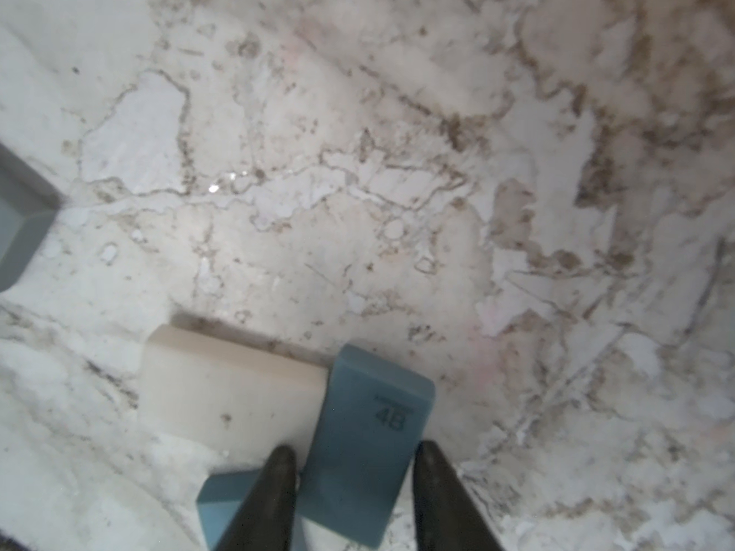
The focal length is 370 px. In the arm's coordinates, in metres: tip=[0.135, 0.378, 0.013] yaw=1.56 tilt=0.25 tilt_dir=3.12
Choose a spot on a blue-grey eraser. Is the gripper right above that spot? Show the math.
Blue-grey eraser: at (381, 399)
Spot straight below the gripper: (346, 467)
Error right in the image ≈ 0.009 m
Error up in the image ≈ 0.019 m
Image right, in the arm's axes = (cos(yaw), sin(yaw)) = (cos(1.56), sin(1.56)) = (0.011, 1.000)
Image up, in the arm's axes = (-sin(yaw), cos(yaw)) = (-1.000, 0.011)
Move = error right * image right + error up * image up = 0.009 * (0.011, 1.000) + 0.019 * (-1.000, 0.011) = (-0.019, 0.009) m
Target = tip + move = (0.135, 0.378) + (-0.019, 0.009) = (0.116, 0.387) m
Distance to move = sqrt((-0.019)^2 + 0.009^2) = 0.021 m
Lined up (within 0.02 m)? 0.021 >= 0.02, so no
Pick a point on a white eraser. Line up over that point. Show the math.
White eraser: at (233, 397)
Spot straight below the gripper: (346, 467)
Error right in the image ≈ -0.027 m
Error up in the image ≈ 0.018 m
Image right, in the arm's axes = (cos(yaw), sin(yaw)) = (cos(1.56), sin(1.56)) = (0.011, 1.000)
Image up, in the arm's axes = (-sin(yaw), cos(yaw)) = (-1.000, 0.011)
Move = error right * image right + error up * image up = -0.027 * (0.011, 1.000) + 0.018 * (-1.000, 0.011) = (-0.018, -0.027) m
Target = tip + move = (0.135, 0.378) + (-0.018, -0.027) = (0.117, 0.351) m
Distance to move = sqrt((-0.018)^2 + (-0.027)^2) = 0.032 m
Lined up before the move (within 0.02 m)? 0.032 >= 0.02, so no
